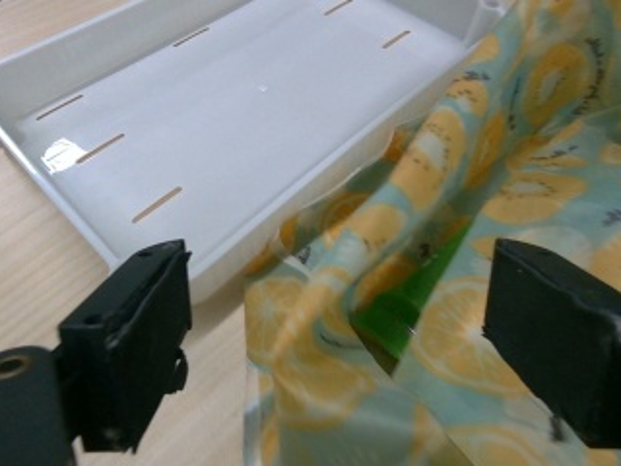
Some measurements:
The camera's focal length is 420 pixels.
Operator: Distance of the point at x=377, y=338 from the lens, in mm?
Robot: 206 millimetres
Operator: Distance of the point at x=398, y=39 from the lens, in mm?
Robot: 339 millimetres
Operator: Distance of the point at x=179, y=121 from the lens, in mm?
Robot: 289 millimetres
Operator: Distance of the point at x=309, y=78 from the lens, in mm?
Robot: 314 millimetres
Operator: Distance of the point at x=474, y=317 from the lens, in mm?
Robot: 163 millimetres
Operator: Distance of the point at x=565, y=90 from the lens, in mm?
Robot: 223 millimetres
